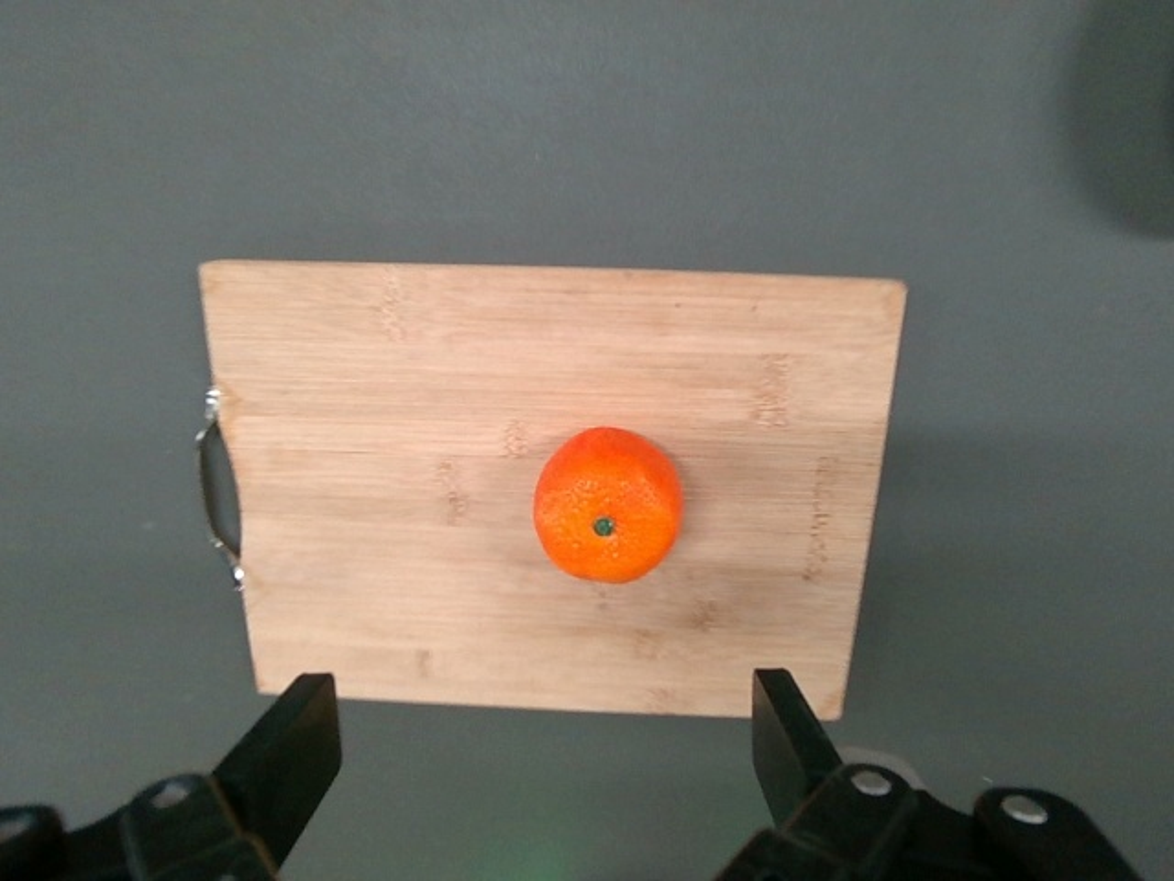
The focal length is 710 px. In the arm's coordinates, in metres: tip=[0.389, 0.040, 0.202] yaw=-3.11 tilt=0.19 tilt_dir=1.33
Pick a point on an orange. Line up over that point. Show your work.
Orange: pixel (609, 503)
Where the gripper would land: (584, 504)
Offset right in the image ≈ 0.011 m
Offset up in the image ≈ 0.001 m
Image right, in the arm's axes = (cos(yaw), sin(yaw)) = (cos(-3.11), sin(-3.11)) = (-1.000, -0.032)
Image up, in the arm's axes = (-sin(yaw), cos(yaw)) = (0.032, -1.000)
Move = offset right × image right + offset up × image up = 0.011 × (-1.000, -0.032) + 0.001 × (0.032, -1.000) = (-0.011, -0.001) m
Goal = tip + move = (0.389, 0.040) + (-0.011, -0.001) = (0.378, 0.039) m
Length of the move = √((-0.011)² + (-0.001)²) = 0.011 m
Lined up before moving (within 0.02 m)? 0.011 < 0.02, so yes
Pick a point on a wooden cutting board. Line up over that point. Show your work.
Wooden cutting board: pixel (400, 399)
Where the gripper would land: (584, 504)
Offset right in the image ≈ -0.093 m
Offset up in the image ≈ 0.036 m
Image right, in the arm's axes = (cos(yaw), sin(yaw)) = (cos(-3.11), sin(-3.11)) = (-1.000, -0.032)
Image up, in the arm's axes = (-sin(yaw), cos(yaw)) = (0.032, -1.000)
Move = offset right × image right + offset up × image up = -0.093 × (-1.000, -0.032) + 0.036 × (0.032, -1.000) = (0.094, -0.033) m
Goal = tip + move = (0.389, 0.040) + (0.094, -0.033) = (0.483, 0.007) m
Length of the move = √(0.094² + (-0.033)²) = 0.100 m
Lined up before moving (within 0.02 m)? 0.100 ≥ 0.02, so no
